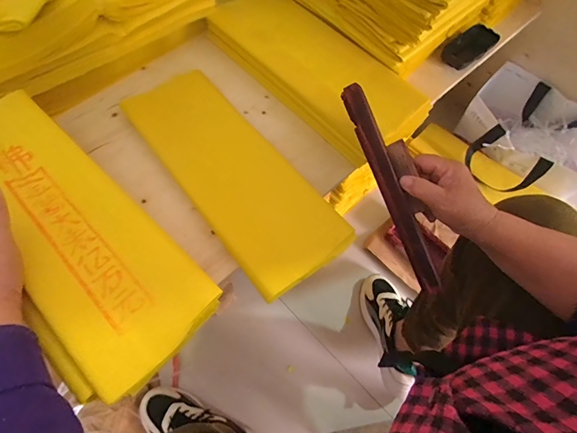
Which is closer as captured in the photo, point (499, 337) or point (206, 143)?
point (499, 337)

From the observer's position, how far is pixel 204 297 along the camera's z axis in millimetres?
328

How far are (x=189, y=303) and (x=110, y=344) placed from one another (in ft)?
0.24

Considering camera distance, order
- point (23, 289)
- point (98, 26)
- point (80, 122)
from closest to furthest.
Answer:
point (23, 289)
point (98, 26)
point (80, 122)

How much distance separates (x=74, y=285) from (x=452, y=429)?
319 mm

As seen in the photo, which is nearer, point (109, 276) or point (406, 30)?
point (109, 276)

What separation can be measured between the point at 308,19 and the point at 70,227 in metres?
0.48

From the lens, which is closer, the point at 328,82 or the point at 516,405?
the point at 516,405

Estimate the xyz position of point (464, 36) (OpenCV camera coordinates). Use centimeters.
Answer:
(31.8, -32.8, 65.1)

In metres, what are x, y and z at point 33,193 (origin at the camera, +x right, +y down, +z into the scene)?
(-0.268, -0.024, 0.363)

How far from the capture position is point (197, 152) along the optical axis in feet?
1.58

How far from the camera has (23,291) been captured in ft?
1.01

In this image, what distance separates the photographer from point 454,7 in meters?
0.63

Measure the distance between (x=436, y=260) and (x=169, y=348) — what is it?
1.829ft

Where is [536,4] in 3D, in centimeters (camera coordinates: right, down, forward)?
(50.3, -43.2, 73.1)

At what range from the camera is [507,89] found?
0.95 m

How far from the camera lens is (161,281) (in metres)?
0.33

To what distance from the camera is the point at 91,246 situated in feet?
1.14

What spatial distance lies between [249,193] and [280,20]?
312 mm

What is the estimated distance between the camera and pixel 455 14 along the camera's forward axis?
2.133ft

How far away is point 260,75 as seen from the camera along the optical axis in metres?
0.56

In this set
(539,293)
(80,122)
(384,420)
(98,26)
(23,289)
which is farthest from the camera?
(384,420)

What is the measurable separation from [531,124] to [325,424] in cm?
91.1
